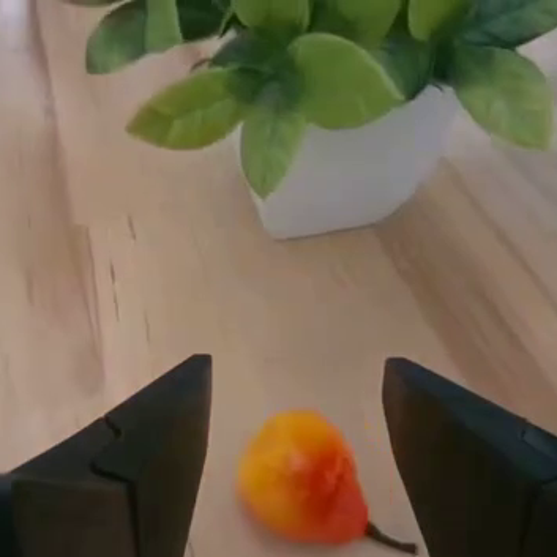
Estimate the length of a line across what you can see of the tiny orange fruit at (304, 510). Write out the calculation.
Real span: about 2.6 cm
Endpoints: (272, 532), (358, 476)
Apparent span = sqrt((358 - 272)^2 + (532 - 476)^2) = 103 px
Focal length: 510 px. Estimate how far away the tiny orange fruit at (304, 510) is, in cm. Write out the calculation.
Depth = focal length * real span / apparent span = 510 * 2.6 / 103 = 12.9 cm
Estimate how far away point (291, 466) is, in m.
0.126
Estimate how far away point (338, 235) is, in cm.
20.4
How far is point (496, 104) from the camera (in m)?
0.097
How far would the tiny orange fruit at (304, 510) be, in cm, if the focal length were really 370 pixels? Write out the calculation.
Depth = focal length * real span / apparent span = 370 * 2.6 / 103 = 9.3 cm
